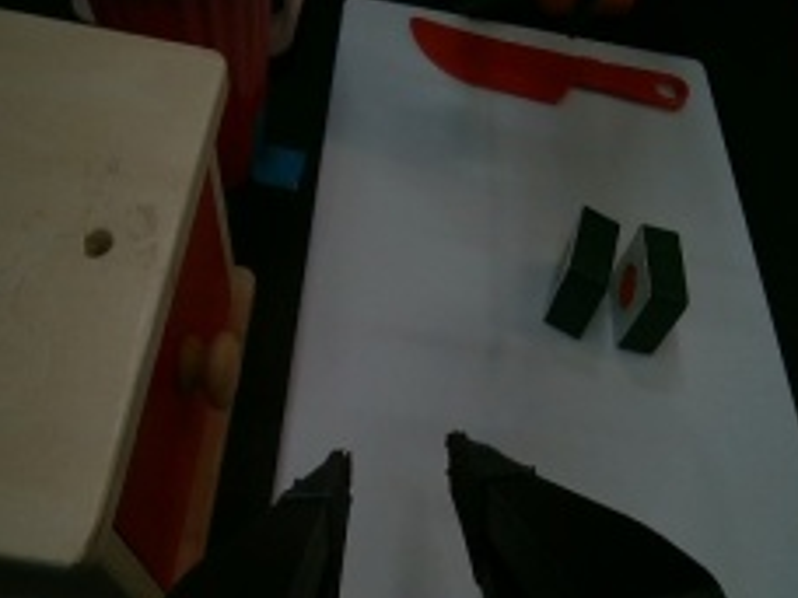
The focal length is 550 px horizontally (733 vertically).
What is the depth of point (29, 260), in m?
0.162
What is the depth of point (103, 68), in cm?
19.5
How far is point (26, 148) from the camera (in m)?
0.178
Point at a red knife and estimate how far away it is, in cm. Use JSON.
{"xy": [544, 68], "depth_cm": 38.9}
